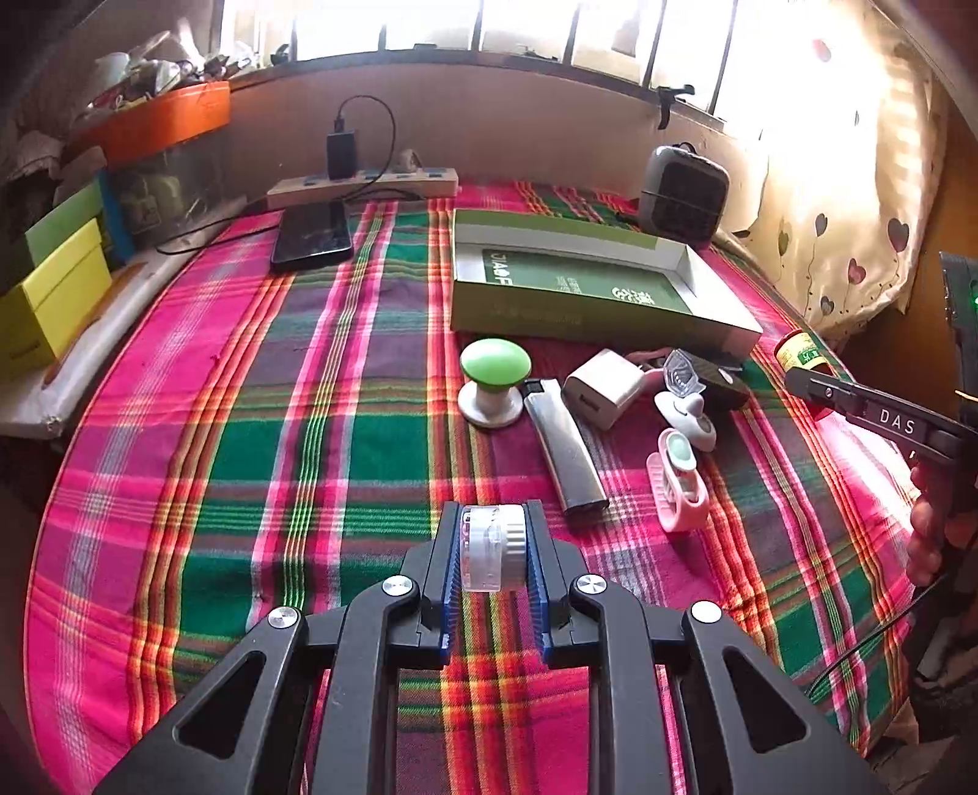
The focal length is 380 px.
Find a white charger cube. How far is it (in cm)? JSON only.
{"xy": [602, 389], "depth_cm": 18.5}
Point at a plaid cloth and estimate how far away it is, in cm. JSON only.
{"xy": [257, 441], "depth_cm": 16.5}
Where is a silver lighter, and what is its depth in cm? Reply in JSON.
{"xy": [566, 456], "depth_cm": 17.0}
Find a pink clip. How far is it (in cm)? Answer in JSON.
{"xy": [676, 484], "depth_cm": 15.3}
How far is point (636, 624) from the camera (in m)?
0.061
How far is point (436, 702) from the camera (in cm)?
10.3
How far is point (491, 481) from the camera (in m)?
0.168
